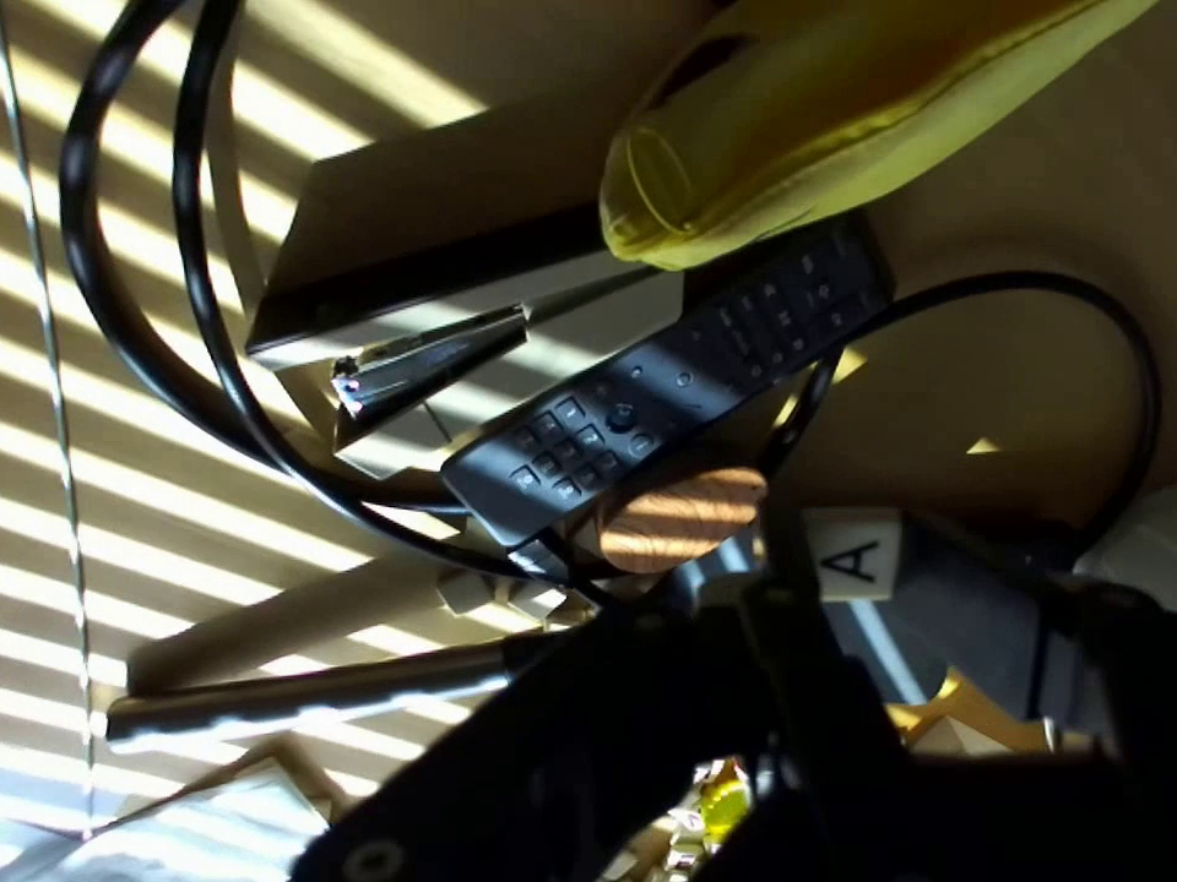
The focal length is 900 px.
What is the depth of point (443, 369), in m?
0.302
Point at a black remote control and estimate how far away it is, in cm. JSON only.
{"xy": [623, 412], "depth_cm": 32.7}
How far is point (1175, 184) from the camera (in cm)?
36.3
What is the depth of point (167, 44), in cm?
25.6
